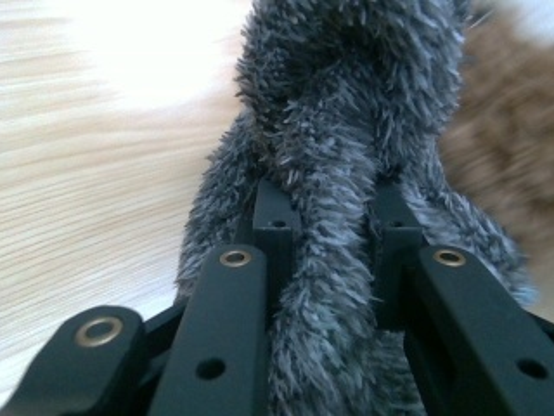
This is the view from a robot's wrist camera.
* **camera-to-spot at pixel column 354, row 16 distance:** 9.1 cm
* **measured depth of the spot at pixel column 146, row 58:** 23.5 cm
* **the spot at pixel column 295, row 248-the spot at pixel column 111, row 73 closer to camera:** the spot at pixel column 295, row 248
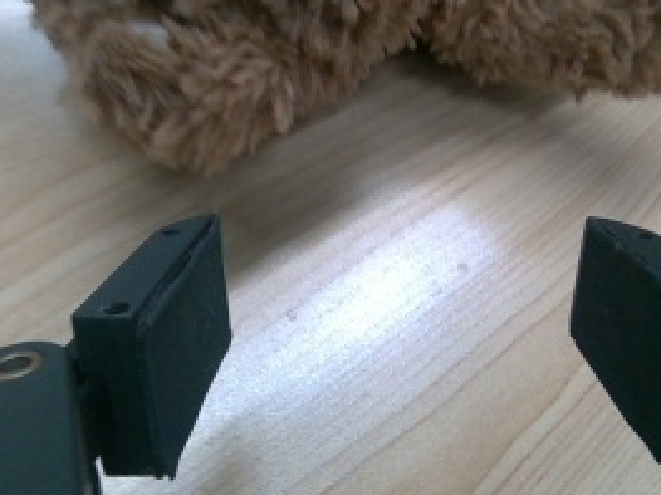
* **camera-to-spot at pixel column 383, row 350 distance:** 14.8 cm
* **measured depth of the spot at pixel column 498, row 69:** 18.5 cm
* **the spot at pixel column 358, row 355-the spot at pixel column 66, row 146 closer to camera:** the spot at pixel column 358, row 355
